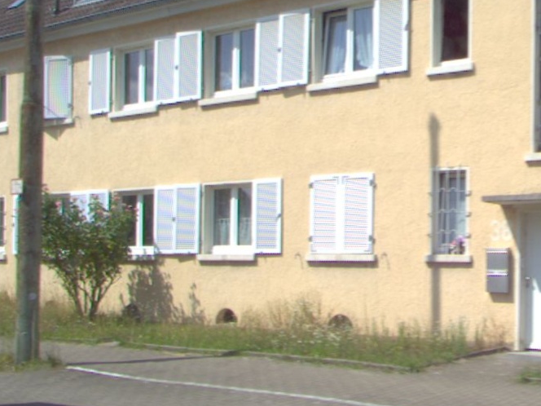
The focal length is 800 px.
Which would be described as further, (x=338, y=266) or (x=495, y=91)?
(x=338, y=266)

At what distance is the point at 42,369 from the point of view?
415 inches

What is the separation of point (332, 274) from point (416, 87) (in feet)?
11.2

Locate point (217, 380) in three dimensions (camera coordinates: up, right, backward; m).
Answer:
(-1.98, -0.59, -9.49)

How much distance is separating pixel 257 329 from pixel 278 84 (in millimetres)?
4334

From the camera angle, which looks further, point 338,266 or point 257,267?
point 257,267

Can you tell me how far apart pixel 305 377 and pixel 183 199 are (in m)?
7.60

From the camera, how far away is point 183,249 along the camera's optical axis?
53.9 feet

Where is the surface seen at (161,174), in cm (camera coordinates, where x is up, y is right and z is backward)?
(53, -211, -1709)

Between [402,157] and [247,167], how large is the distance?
11.5 feet

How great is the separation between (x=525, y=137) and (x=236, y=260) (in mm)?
6165

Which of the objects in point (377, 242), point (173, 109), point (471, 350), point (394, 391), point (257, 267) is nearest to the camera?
point (394, 391)

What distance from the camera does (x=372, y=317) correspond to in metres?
13.3

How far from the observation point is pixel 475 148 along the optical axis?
12.3 meters

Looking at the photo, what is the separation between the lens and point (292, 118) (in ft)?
48.8

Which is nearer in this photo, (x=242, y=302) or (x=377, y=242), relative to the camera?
(x=377, y=242)

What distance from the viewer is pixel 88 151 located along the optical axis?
18661mm

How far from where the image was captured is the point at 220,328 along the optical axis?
14118mm

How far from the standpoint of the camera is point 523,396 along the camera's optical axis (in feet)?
25.5

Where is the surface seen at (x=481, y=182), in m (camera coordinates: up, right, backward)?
(0.33, 3.25, -12.17)

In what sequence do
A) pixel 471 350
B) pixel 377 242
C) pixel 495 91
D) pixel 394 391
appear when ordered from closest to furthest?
pixel 394 391 → pixel 471 350 → pixel 495 91 → pixel 377 242

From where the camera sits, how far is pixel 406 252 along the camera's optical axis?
42.6ft

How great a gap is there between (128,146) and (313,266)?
552 cm
